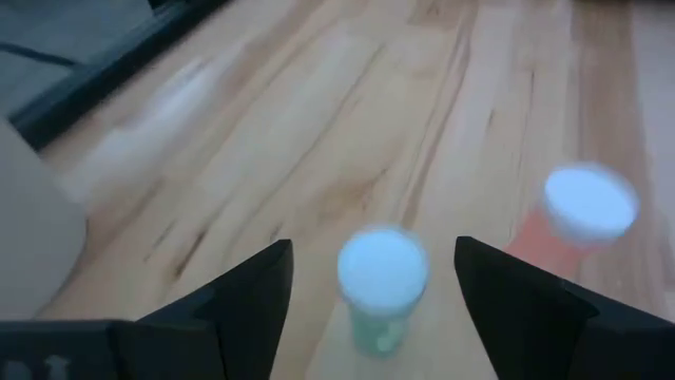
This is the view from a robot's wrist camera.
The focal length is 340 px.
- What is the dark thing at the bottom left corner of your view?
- It looks like one of my own black gripper fingers.
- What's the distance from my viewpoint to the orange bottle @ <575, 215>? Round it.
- about 10 cm
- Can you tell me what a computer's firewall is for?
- Blocking unwanted network traffic
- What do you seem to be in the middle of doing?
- Reaching to grasp a small bottle
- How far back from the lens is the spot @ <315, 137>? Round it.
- about 22 cm
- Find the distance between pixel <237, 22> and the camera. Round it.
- about 32 cm
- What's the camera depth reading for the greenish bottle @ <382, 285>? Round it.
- about 9 cm
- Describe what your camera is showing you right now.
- I'm looking down at a wooden surface with streaky light and dark grain, and the picture is rather blurry. Two small containers with pale caps stand on it, one greenish and one reddish, near my black gripper fingers. A pale rounded object is partly in view at the left edge, and there's a dark bar in the upper left.
